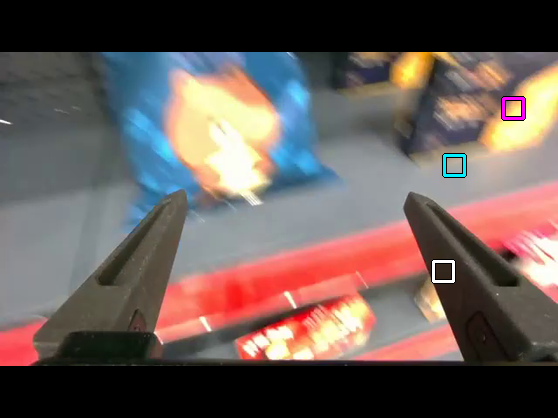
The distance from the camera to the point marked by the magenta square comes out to 31.6cm.
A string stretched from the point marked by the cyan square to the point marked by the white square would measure 28.0cm.
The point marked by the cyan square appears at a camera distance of 32.3cm.
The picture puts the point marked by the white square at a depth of 9.5cm.
